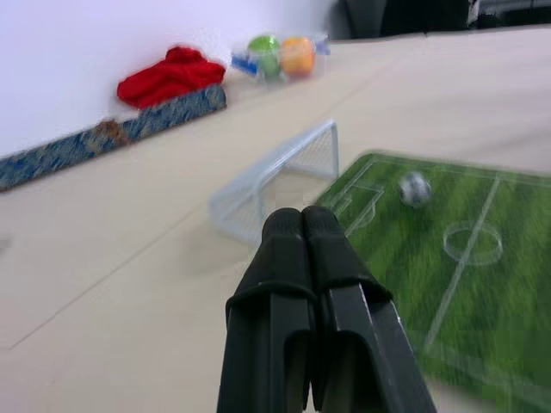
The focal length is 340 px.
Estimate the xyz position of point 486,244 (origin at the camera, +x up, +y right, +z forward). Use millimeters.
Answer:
(-24, 138, 219)

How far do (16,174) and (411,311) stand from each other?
21.92 inches

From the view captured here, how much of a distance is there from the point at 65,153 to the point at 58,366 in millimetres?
380

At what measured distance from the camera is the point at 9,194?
48.2 cm

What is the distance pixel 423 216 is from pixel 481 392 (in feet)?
0.43

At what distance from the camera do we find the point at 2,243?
0.36 meters

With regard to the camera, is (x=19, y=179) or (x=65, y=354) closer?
(x=65, y=354)

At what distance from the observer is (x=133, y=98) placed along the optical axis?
24.43 inches

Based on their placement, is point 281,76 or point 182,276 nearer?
point 182,276

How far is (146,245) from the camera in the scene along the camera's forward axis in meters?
0.30

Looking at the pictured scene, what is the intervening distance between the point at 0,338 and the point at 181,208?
172 millimetres

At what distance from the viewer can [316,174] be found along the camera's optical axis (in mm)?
340

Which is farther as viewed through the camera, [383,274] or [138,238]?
[138,238]

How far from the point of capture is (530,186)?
25.8 cm

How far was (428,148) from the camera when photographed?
342mm

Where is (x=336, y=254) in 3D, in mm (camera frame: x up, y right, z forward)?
(-10, 13, 72)

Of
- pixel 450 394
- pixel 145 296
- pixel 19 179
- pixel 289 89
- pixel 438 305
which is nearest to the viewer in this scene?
pixel 450 394

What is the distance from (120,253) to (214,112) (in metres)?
0.39

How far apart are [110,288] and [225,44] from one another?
623 millimetres

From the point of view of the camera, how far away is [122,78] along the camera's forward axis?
61.2cm

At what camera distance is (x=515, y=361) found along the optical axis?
0.16 m

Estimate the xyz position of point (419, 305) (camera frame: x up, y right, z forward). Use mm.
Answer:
(-56, 82, 192)

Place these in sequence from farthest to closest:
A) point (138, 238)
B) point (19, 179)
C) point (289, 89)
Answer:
1. point (289, 89)
2. point (19, 179)
3. point (138, 238)
